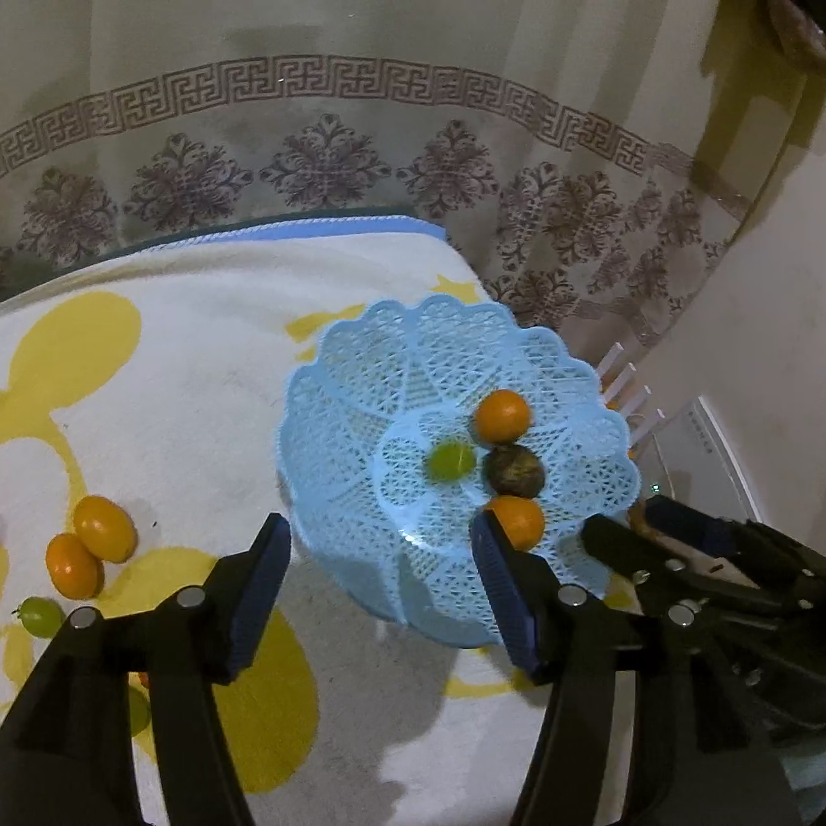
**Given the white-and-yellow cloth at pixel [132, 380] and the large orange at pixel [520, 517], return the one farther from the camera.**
white-and-yellow cloth

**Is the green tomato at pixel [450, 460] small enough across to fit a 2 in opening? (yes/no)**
yes

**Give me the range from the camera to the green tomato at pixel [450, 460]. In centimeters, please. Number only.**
24.0

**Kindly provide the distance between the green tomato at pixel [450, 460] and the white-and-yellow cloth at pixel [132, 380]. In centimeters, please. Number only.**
23.9

